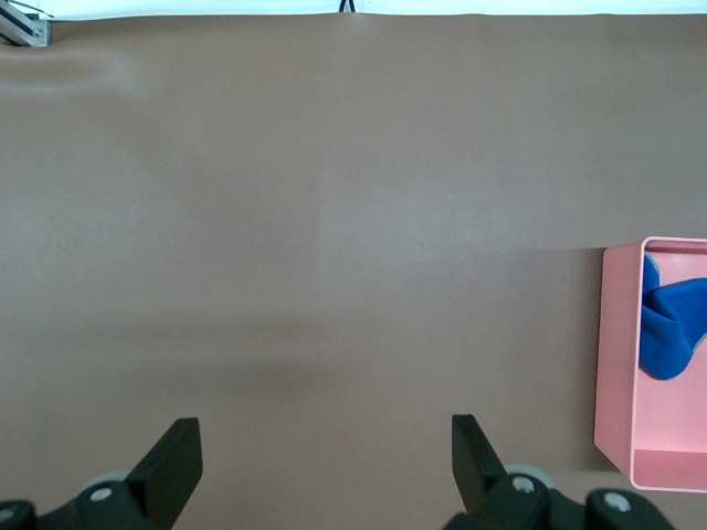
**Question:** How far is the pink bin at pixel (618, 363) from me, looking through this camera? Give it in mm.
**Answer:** About 581 millimetres

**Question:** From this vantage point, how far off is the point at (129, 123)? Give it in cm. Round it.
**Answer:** About 64 centimetres

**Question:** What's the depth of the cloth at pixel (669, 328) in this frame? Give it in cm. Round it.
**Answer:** About 57 centimetres

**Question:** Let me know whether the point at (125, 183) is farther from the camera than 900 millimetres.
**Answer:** No

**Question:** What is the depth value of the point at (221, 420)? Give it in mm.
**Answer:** About 644 millimetres

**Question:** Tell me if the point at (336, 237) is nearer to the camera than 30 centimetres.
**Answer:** No

